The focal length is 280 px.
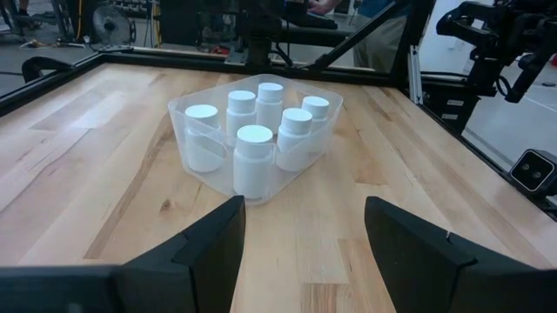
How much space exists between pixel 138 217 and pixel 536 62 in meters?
0.794

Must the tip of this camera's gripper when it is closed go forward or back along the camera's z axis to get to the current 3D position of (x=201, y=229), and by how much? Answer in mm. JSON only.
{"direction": "back", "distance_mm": 35}

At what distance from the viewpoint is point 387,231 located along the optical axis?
3.45 inches

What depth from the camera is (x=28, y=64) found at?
0.499 m

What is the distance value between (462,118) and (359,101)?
0.415 m

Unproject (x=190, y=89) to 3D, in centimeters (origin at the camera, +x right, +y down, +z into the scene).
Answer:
(-18.1, -13.8, 56.1)

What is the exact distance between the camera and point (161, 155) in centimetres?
29.7

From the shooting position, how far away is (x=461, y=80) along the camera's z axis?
785mm

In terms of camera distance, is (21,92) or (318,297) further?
(21,92)

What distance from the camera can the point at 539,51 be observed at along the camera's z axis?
586 millimetres

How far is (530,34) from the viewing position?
1.965 ft

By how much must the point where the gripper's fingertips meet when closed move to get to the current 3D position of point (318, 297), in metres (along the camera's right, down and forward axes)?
(0.016, 0.078, 0.086)

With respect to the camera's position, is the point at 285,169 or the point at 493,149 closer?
the point at 285,169

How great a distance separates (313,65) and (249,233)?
1.873 feet

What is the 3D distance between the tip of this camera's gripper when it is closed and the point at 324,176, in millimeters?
194

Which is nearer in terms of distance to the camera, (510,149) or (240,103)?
(240,103)

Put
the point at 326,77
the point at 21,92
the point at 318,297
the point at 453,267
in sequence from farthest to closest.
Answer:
the point at 326,77, the point at 21,92, the point at 318,297, the point at 453,267

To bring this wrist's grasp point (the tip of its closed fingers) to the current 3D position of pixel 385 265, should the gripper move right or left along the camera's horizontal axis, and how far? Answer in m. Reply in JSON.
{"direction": "right", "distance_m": 0.023}

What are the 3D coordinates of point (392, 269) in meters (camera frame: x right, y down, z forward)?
(0.034, 0.033, 0.085)

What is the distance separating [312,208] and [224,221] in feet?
0.618

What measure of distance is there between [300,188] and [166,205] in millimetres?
125

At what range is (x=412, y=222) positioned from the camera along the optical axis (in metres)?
0.081

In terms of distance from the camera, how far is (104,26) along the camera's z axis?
3.041 m

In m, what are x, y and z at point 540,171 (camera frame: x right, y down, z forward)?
(0.318, 0.016, 0.342)

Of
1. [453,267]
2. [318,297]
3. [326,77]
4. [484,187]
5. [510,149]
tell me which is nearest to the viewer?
[453,267]

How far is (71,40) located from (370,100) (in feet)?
12.466

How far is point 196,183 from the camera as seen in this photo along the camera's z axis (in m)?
0.269
